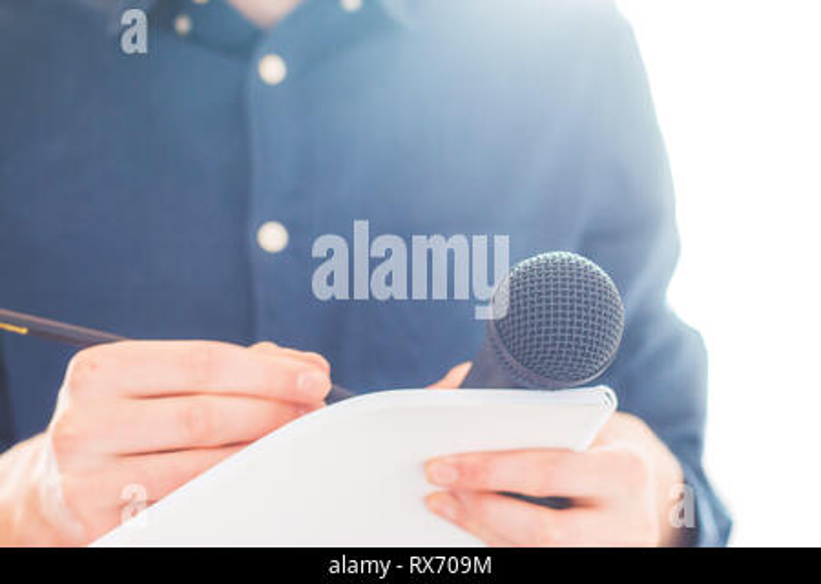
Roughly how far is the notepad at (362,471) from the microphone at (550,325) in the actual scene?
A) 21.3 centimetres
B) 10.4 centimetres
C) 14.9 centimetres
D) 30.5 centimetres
B
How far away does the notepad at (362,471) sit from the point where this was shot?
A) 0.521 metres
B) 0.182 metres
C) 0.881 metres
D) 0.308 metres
D
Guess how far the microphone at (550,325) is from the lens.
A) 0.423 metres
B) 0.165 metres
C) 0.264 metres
C
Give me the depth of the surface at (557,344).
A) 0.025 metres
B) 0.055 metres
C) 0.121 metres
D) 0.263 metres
D
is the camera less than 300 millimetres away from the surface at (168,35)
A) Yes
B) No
B
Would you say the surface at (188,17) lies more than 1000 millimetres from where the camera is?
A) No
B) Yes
A
